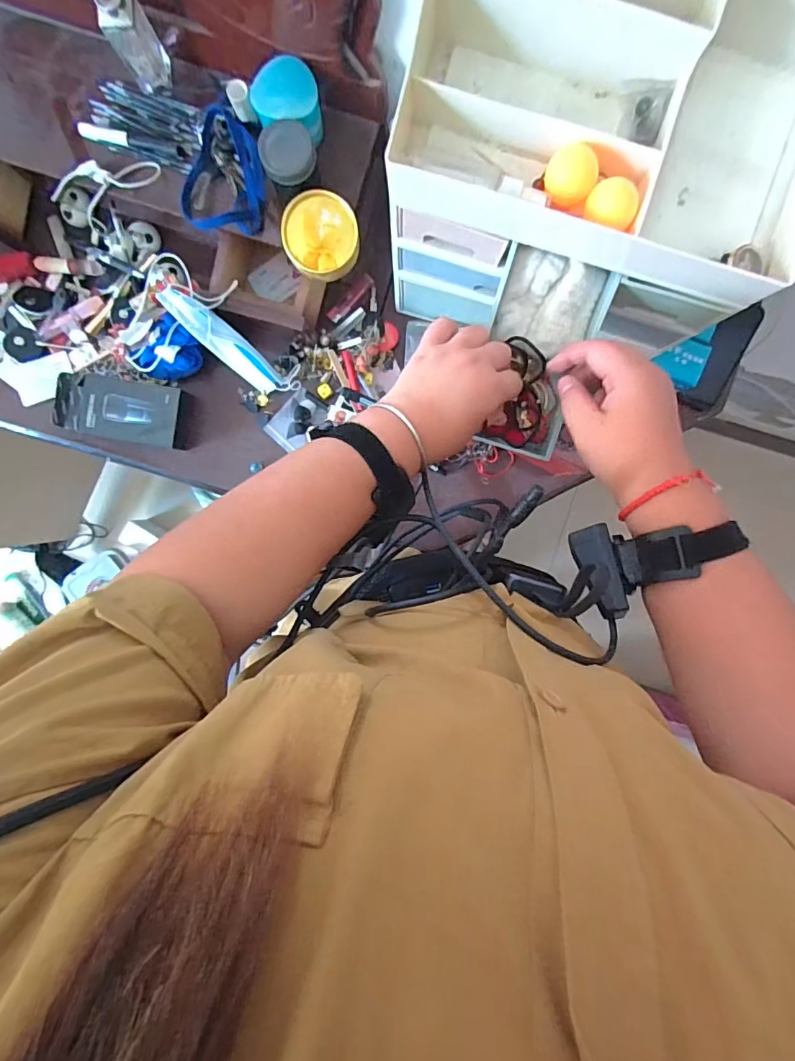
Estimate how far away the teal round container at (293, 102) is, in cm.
51.8
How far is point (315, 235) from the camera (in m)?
0.525
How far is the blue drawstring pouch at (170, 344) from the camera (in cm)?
64.1
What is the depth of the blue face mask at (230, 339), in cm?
61.8
